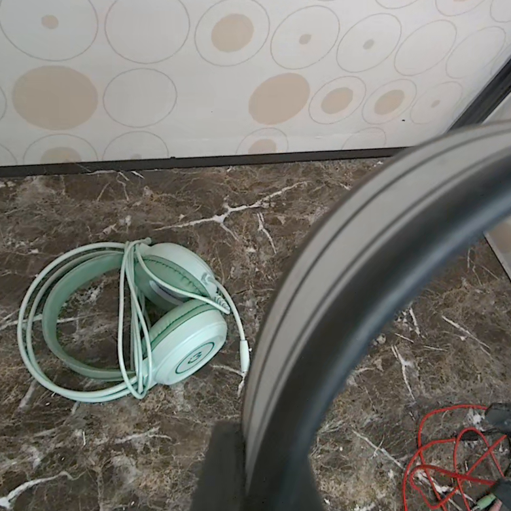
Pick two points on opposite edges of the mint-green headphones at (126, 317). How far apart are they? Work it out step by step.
True span ≈ 24.4 cm
Edge pixels: (19, 342), (229, 295)
Apparent span = √((229 − 19)² + (342 − 295)²) = 215 px
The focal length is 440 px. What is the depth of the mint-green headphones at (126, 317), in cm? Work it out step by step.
Distance = focal length × true span ÷ apparent span = 440 × 24.4 ÷ 215 = 49.9 cm
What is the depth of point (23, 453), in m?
0.45
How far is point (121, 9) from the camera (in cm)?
51.4
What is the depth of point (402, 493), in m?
0.53
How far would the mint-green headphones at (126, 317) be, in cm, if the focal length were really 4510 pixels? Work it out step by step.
Distance = focal length × true span ÷ apparent span = 4510 × 24.4 ÷ 215 = 511.8 cm
